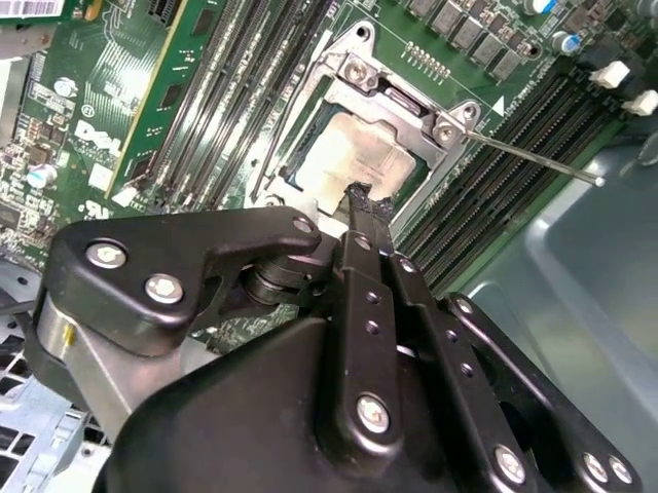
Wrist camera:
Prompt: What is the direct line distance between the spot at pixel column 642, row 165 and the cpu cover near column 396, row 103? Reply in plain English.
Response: Straight-line distance, the spot at pixel column 642, row 165 to the cpu cover near column 396, row 103: 105 mm.

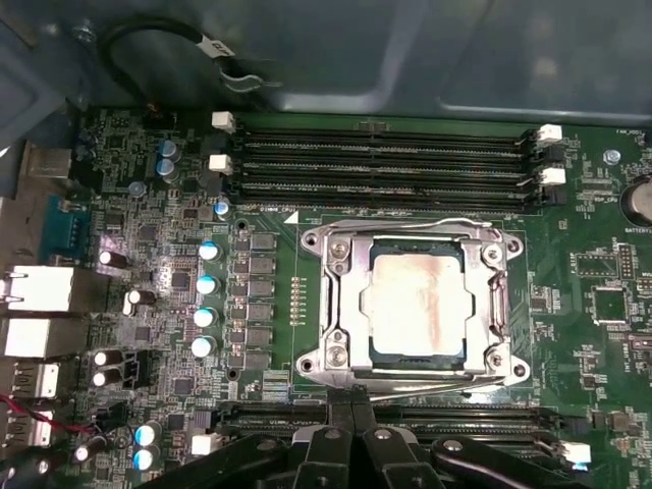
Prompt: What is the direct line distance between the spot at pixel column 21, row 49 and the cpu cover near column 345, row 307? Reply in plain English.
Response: Straight-line distance, the spot at pixel column 21, row 49 to the cpu cover near column 345, row 307: 143 mm.

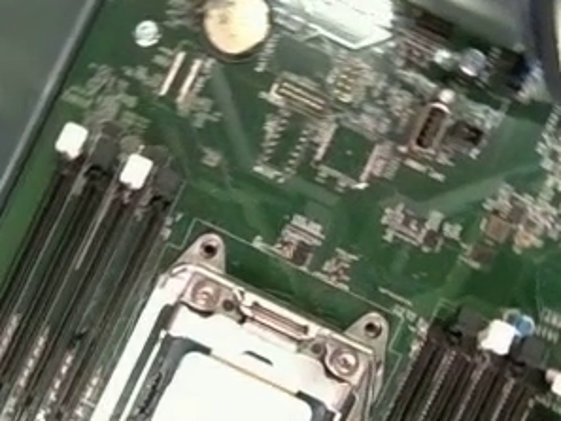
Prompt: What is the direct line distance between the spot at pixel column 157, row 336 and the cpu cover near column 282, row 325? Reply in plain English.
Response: Straight-line distance, the spot at pixel column 157, row 336 to the cpu cover near column 282, row 325: 38 mm.

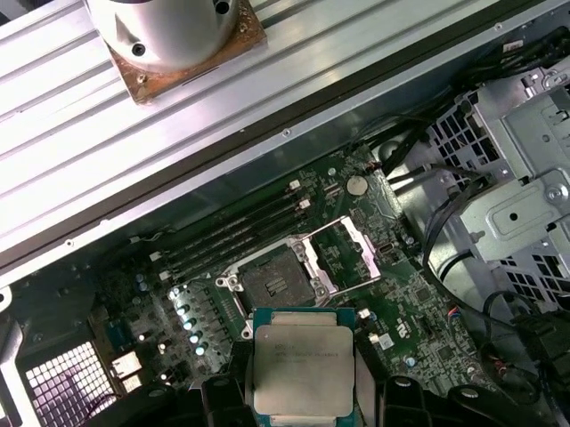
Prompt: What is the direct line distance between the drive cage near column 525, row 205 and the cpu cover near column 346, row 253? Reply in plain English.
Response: Straight-line distance, the drive cage near column 525, row 205 to the cpu cover near column 346, row 253: 151 mm.

